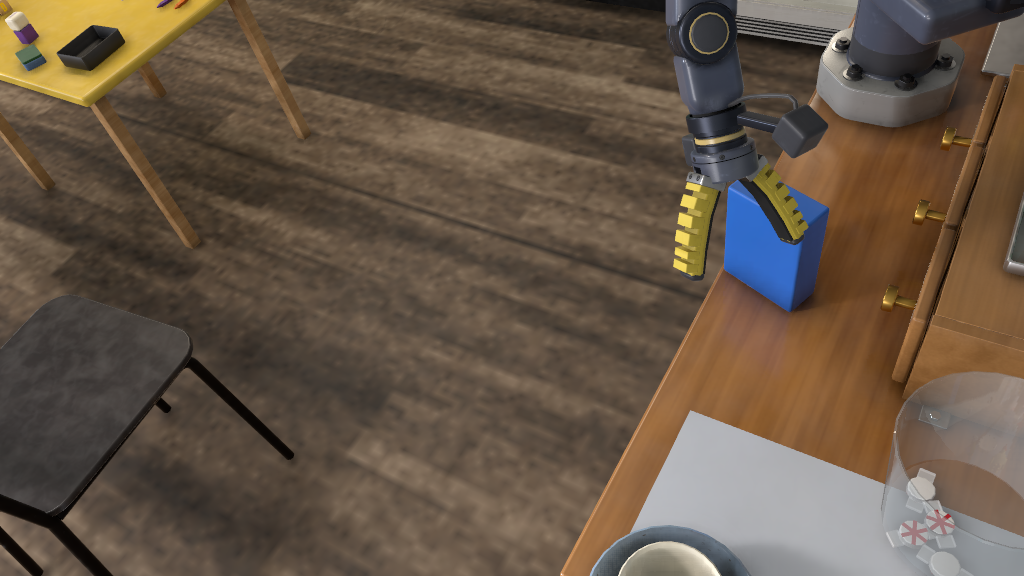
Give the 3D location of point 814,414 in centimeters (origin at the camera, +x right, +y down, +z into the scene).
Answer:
(28.4, 11.9, 73.7)

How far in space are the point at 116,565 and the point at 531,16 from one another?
2137 mm

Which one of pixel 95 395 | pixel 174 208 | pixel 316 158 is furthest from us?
pixel 316 158

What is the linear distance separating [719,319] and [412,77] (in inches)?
82.17

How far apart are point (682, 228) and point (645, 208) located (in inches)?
4.86

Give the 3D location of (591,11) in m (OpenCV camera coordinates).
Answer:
(0.280, -0.974, 2.767)

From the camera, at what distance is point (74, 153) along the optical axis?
2.738 metres

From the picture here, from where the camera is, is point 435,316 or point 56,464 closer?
point 56,464

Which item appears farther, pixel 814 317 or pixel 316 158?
pixel 316 158

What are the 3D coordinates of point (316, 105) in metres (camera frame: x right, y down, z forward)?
(-0.666, -0.622, 2.678)

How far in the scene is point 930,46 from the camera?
92.2cm

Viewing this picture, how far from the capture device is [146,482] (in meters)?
1.806

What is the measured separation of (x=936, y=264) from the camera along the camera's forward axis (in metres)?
0.696

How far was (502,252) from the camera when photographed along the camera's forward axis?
208.6 cm

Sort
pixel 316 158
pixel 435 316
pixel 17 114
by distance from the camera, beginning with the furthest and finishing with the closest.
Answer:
pixel 17 114 → pixel 316 158 → pixel 435 316

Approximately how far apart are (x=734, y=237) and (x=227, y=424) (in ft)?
4.747

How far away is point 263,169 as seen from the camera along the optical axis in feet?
8.189

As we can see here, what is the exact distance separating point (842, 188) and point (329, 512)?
48.82 inches

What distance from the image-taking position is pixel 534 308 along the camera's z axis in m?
1.945

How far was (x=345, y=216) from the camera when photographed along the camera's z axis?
2.285 metres

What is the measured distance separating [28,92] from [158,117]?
27.78 inches

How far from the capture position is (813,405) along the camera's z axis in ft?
2.439
